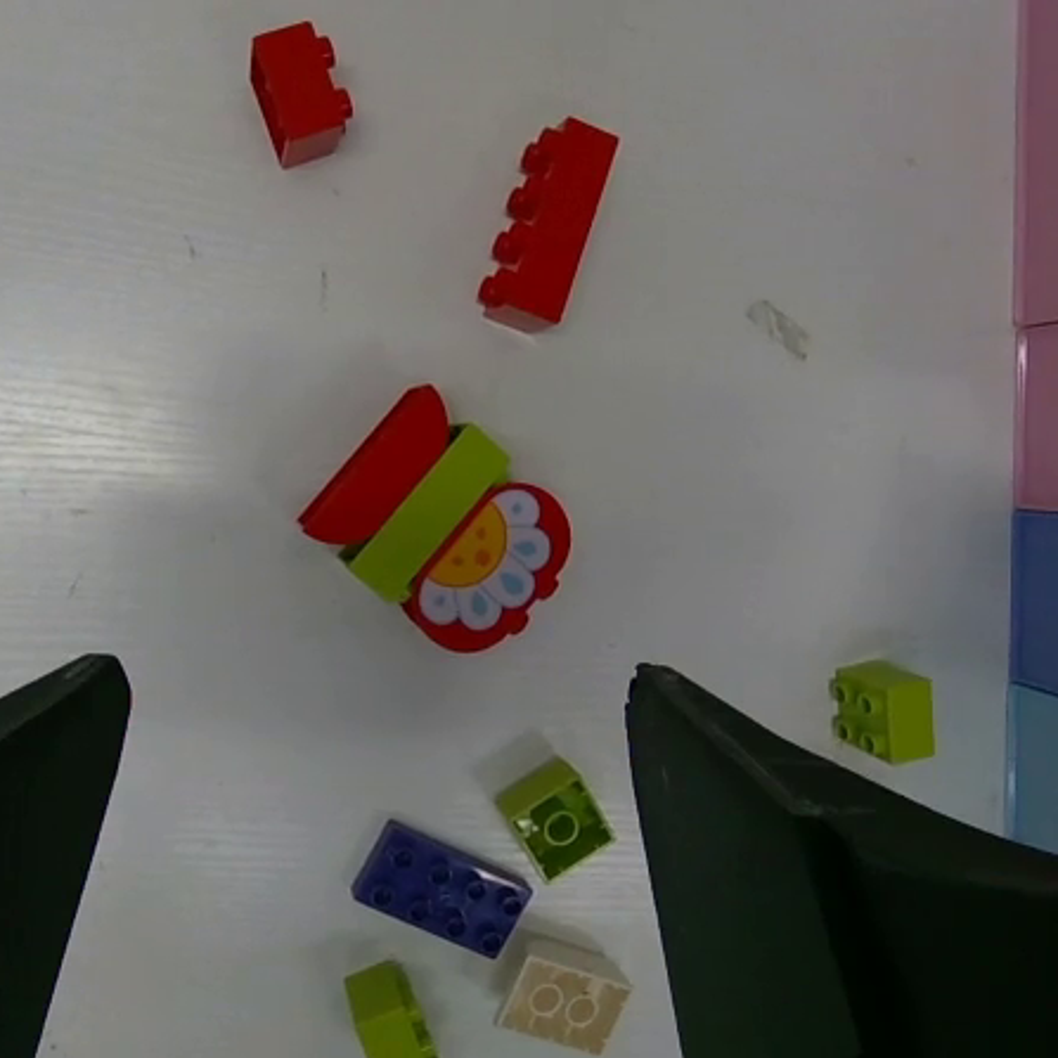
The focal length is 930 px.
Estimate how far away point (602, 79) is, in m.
0.33
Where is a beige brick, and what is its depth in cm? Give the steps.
Pixel: (564, 995)
Endpoints: (551, 1040), (579, 945)
Span in the image = sqrt((579 - 551)^2 + (1040 - 945)^2) = 99 px
Real span ≈ 3.7 cm
Depth = focal length * real span / span in the image = 930 * 3.7 / 99 = 34.8 cm
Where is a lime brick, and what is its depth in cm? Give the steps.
Pixel: (557, 813)
Endpoints: (526, 772), (582, 860)
Span in the image = sqrt((582 - 526)^2 + (860 - 772)^2) = 104 px
Real span ≈ 3.8 cm
Depth = focal length * real span / span in the image = 930 * 3.8 / 104 = 34.0 cm
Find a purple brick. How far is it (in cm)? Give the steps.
Pixel: (441, 886)
Endpoints: (424, 928), (460, 851)
Span in the image = sqrt((460 - 424)^2 + (928 - 851)^2) = 85 px
Real span ≈ 3.3 cm
Depth = focal length * real span / span in the image = 930 * 3.3 / 85 = 36.1 cm
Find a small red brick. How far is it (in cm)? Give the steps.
Pixel: (299, 91)
Endpoints: (258, 107), (334, 81)
Span in the image = sqrt((334 - 258)^2 + (107 - 81)^2) = 80 px
Real span ≈ 2.6 cm
Depth = focal length * real span / span in the image = 930 * 2.6 / 80 = 30.2 cm
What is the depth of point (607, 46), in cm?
32.7
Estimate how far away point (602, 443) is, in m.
0.35
